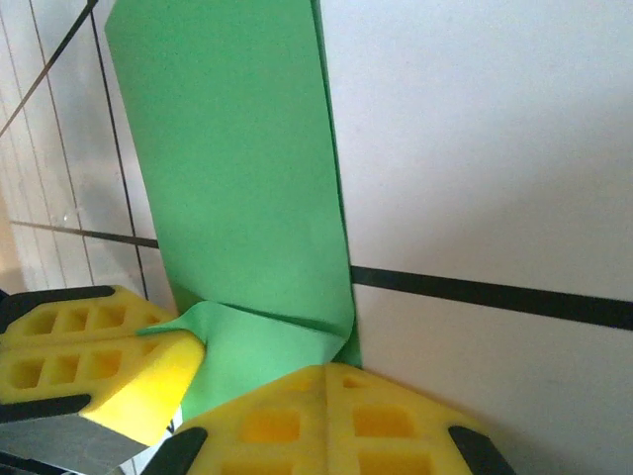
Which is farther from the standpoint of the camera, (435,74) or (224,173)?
(224,173)

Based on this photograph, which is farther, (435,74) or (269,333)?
(269,333)

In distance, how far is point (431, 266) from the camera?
0.069 metres

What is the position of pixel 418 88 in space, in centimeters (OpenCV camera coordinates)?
(1.7, -2.5, 6.4)

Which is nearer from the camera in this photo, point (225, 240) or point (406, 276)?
point (406, 276)

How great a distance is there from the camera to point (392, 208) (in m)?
0.073

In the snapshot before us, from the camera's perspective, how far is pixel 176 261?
0.149 metres

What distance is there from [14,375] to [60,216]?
0.201 m

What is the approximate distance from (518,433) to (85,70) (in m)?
0.217

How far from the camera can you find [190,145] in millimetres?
122

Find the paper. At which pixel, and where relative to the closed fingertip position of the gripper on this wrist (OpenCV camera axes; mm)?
[257,346], offset (-20, -3, 24)

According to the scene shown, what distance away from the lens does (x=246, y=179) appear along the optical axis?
0.104 m

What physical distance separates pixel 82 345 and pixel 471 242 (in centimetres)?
12.9

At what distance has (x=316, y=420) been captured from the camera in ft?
0.216

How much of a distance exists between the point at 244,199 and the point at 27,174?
35.8 cm

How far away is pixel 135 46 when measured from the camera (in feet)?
0.448

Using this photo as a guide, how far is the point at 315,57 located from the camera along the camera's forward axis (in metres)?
0.078

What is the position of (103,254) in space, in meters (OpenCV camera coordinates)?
(-0.123, 0.008, 0.225)
